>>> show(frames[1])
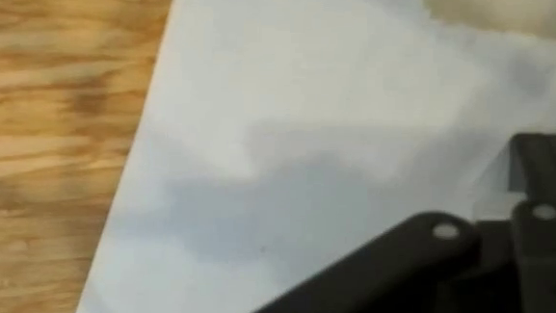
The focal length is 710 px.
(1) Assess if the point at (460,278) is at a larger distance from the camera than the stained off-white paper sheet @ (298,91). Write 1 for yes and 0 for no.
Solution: 0
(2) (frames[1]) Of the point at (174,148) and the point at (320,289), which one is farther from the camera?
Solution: That's the point at (174,148).
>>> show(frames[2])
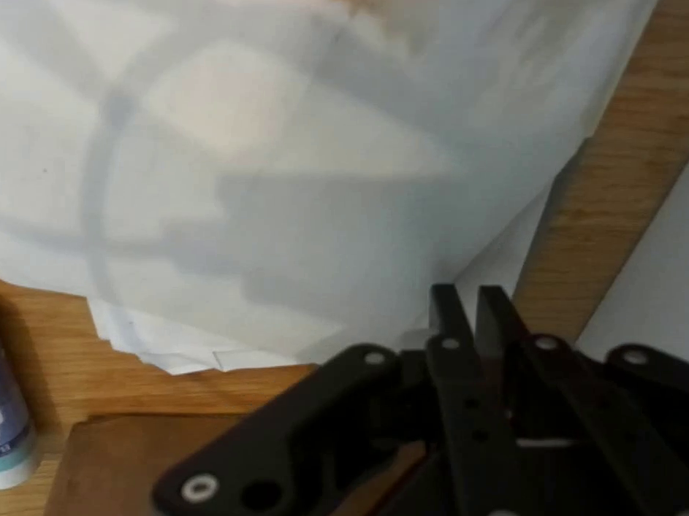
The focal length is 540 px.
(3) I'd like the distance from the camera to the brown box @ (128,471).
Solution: Roughly 8.6 inches from the viewpoint.
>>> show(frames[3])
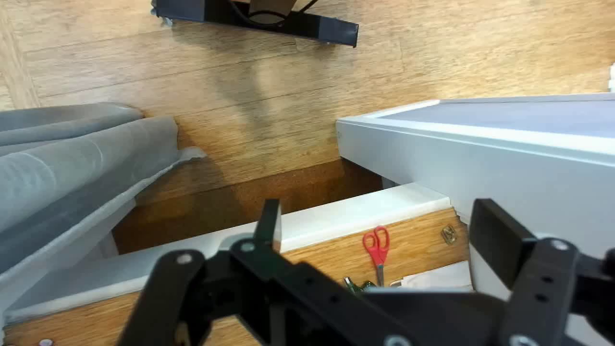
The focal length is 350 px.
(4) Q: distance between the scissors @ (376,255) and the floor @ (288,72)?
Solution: Just about 35.6 inches.
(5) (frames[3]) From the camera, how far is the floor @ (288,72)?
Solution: 52.6 inches.
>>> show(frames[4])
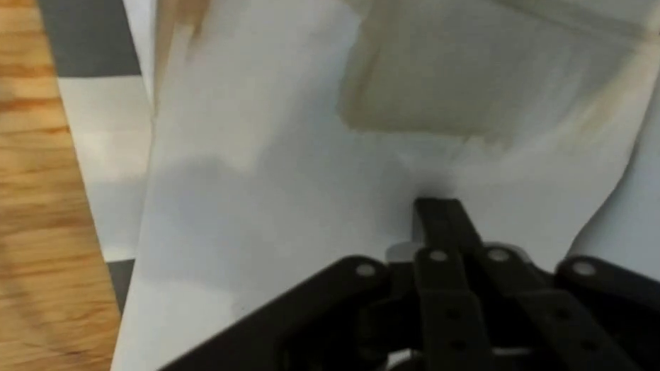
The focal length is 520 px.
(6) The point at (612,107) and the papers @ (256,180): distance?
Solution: Roughly 4.6 inches in a straight line.
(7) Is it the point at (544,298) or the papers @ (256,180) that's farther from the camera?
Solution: The papers @ (256,180) is more distant.
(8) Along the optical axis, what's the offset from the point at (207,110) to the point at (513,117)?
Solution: 0.9 inches farther.
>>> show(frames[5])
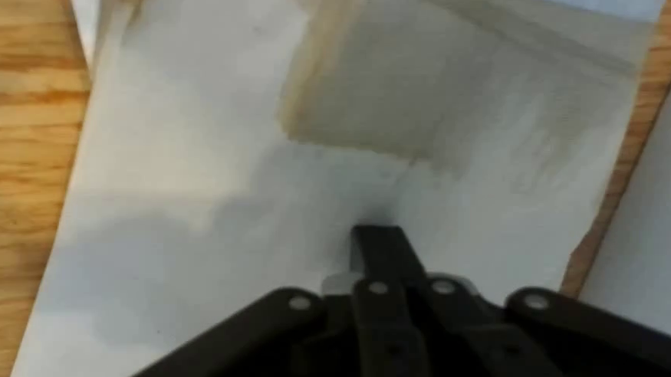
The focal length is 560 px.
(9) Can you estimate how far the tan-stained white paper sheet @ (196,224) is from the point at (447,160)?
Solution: 3.0 inches or so.
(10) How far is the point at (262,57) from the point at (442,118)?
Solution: I get 2.2 inches.
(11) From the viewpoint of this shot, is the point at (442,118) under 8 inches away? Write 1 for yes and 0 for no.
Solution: 1
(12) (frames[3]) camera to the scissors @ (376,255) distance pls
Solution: Looks like 25.1 inches.
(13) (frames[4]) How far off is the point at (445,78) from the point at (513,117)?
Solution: I get 1.1 inches.
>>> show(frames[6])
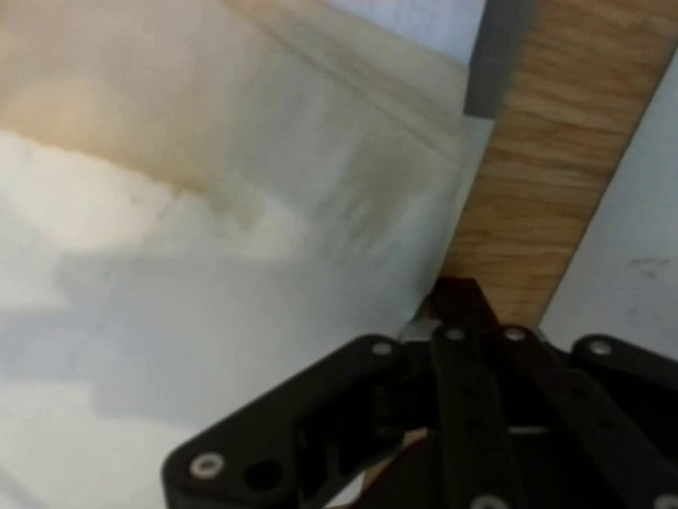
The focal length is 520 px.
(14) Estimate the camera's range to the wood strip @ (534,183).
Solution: Roughly 6.3 inches from the viewpoint.
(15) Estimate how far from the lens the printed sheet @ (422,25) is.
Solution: 4.8 inches.
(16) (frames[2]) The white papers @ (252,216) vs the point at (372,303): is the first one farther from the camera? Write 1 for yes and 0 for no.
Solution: 0
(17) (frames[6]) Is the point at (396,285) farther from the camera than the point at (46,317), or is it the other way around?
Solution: The point at (396,285), I'd say.
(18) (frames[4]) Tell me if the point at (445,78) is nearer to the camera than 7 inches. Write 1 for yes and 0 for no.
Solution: 1
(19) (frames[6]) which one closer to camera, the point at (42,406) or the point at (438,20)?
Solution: Closer: the point at (438,20)
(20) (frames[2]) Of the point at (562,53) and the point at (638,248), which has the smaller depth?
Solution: The point at (562,53).
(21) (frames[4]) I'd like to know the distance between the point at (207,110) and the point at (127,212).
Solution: About 1.5 inches apart.
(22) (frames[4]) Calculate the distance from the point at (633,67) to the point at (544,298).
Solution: About 4.0 inches, straight-line.
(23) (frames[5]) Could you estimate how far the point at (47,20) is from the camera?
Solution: The camera is 4.6 inches from the point at (47,20).
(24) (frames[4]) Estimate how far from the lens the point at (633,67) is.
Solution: I'd estimate 6.3 inches.
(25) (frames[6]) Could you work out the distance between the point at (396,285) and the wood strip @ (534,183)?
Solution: Just about 2.1 inches.
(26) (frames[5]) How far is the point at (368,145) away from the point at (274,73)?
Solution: The distance is about 1.4 inches.
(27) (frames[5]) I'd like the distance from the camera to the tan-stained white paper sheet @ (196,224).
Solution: It's 6.0 inches away.
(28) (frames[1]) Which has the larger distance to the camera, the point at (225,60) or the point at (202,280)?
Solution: The point at (202,280) is the farther one.
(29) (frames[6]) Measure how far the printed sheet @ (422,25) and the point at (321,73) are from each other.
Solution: 1.0 inches or so.
